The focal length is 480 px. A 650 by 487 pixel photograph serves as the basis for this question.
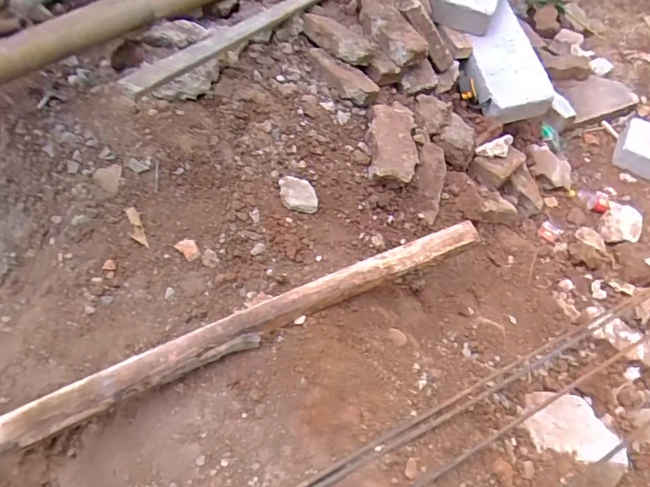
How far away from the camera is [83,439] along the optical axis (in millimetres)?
840

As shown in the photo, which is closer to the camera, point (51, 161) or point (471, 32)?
point (51, 161)

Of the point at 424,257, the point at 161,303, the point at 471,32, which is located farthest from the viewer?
the point at 471,32

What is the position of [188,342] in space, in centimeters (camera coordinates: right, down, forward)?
(-23.5, 17.1, 82.1)

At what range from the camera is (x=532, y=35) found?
235.6 cm

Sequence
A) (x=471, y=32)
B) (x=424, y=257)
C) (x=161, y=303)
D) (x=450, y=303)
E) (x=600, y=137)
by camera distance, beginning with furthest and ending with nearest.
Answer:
(x=600, y=137)
(x=471, y=32)
(x=450, y=303)
(x=424, y=257)
(x=161, y=303)

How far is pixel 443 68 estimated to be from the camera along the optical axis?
148.1cm

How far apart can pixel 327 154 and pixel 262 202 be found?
239 millimetres

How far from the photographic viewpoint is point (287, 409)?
83.8 centimetres

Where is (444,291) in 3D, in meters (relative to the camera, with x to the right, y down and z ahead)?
(0.317, 0.127, 1.266)

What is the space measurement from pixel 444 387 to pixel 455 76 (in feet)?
3.317

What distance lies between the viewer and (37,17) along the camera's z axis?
219.4cm

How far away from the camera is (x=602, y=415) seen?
132.3 centimetres

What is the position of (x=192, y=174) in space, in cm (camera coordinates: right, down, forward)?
(-28.5, -14.8, 102.8)

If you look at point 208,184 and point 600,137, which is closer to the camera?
point 208,184

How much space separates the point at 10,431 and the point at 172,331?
28.2 cm

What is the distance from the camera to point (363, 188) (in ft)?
3.904

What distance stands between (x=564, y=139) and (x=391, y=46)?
3.501 ft

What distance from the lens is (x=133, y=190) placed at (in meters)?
1.009

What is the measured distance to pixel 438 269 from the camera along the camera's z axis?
4.134 ft

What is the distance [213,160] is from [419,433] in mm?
704

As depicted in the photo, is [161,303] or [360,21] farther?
[360,21]

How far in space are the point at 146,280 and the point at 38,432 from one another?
31.9 centimetres
